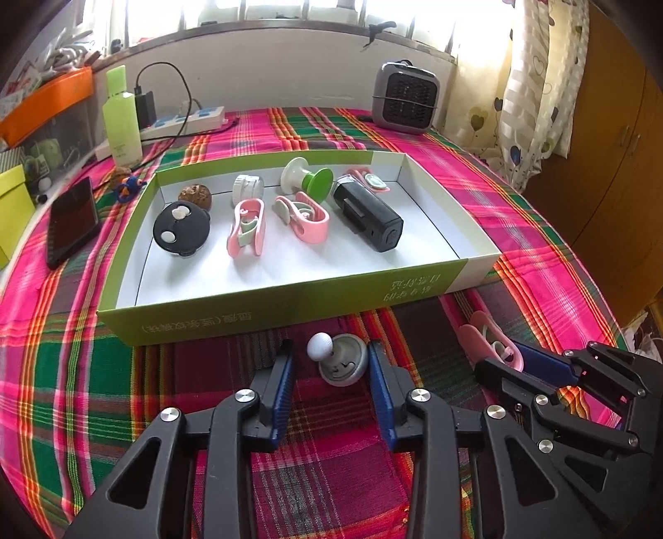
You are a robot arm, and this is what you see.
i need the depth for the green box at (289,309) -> Approx. 12.3 centimeters.
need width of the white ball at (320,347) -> Approx. 1.2 centimeters.
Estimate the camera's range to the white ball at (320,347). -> Approx. 11.2 centimeters.
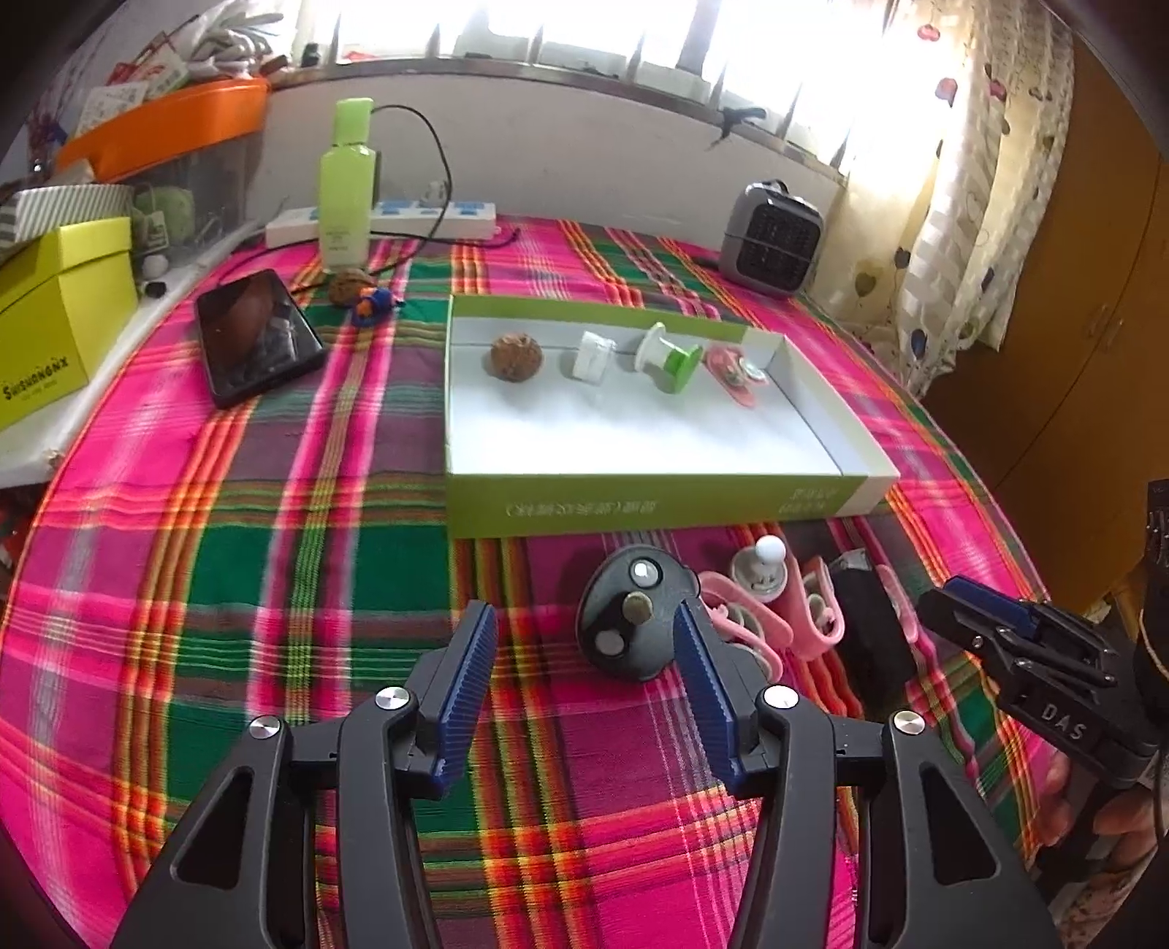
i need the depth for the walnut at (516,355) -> Approx. 22.8 centimeters.
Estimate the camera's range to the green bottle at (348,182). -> Approx. 25.3 centimeters.
